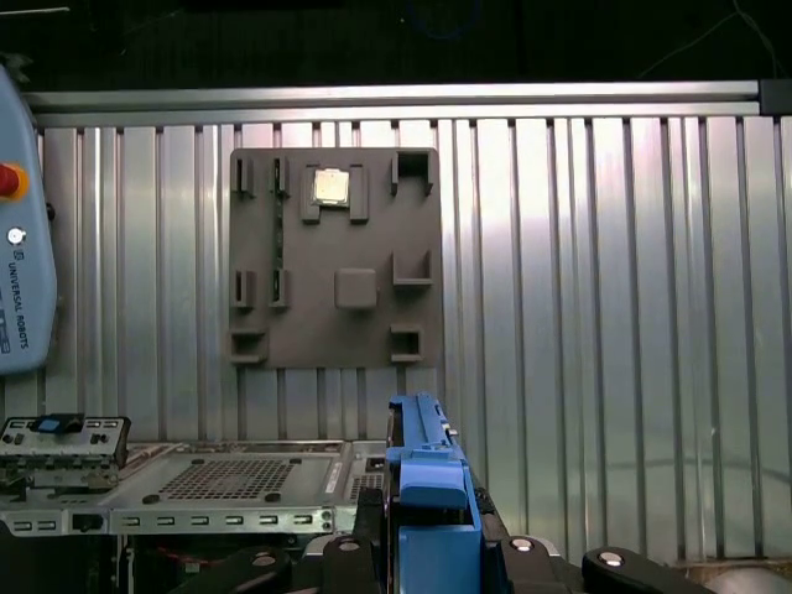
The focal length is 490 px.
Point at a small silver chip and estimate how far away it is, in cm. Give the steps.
Location: (331, 182)
Endpoints: (331, 168), (331, 206)
Apparent size = 206 - 168 = 38 px
Physical size: about 3.6 cm
Depth = focal length * physical size / apparent size = 490 * 3.6 / 38 = 46.4 cm
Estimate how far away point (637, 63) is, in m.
1.347
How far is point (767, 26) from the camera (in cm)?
136.7
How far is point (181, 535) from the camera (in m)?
0.320
